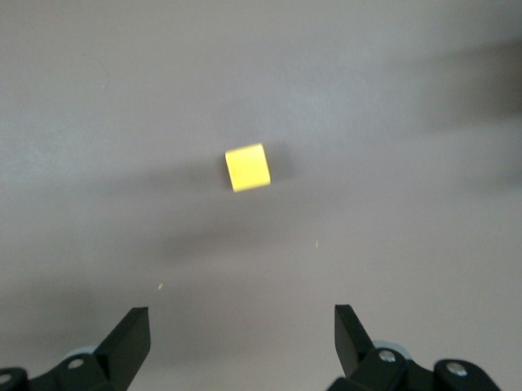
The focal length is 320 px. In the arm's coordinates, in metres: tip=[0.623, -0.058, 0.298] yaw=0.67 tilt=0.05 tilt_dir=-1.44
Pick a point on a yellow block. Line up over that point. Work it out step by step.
Yellow block: at (246, 167)
Going straight down, the gripper lands at: (259, 204)
Gap right in the image ≈ -0.014 m
Gap up in the image ≈ 0.057 m
Image right, in the arm's axes = (cos(yaw), sin(yaw)) = (cos(0.67), sin(0.67)) = (0.784, 0.621)
Image up, in the arm's axes = (-sin(yaw), cos(yaw)) = (-0.621, 0.784)
Move = gap right × image right + gap up × image up = -0.014 × (0.784, 0.621) + 0.057 × (-0.621, 0.784) = (-0.046, 0.036) m
Goal = tip + move = (0.623, -0.058) + (-0.046, 0.036) = (0.577, -0.022) m
Length of the move = √((-0.046)² + 0.036²) = 0.058 m
Lined up already (within 0.02 m)? 0.058 ≥ 0.02, so no
